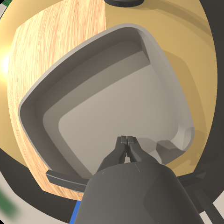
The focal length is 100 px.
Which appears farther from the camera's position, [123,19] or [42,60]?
[42,60]

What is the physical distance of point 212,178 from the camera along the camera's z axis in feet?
3.291

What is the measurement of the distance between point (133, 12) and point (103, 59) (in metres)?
0.120

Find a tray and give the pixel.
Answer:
[106, 103]

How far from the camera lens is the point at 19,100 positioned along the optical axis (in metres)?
0.170

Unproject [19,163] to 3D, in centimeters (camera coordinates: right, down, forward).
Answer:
(-190.8, 102.8, 124.2)

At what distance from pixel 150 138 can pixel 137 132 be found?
0.028 metres

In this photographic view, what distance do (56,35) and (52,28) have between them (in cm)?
3.1

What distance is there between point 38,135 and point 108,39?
0.663 feet

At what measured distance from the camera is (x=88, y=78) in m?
0.148

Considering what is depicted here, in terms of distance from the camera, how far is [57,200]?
53.12 inches

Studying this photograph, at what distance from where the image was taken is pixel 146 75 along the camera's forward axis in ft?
0.459

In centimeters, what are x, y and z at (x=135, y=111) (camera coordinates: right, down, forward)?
(3.5, 0.0, 15.1)

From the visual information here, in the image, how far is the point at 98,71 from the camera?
14.5 centimetres

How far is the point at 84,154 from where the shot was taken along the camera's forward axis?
17.3cm

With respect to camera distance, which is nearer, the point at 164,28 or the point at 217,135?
the point at 164,28

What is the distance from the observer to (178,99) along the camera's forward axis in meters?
0.113

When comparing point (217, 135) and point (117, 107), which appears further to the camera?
point (217, 135)
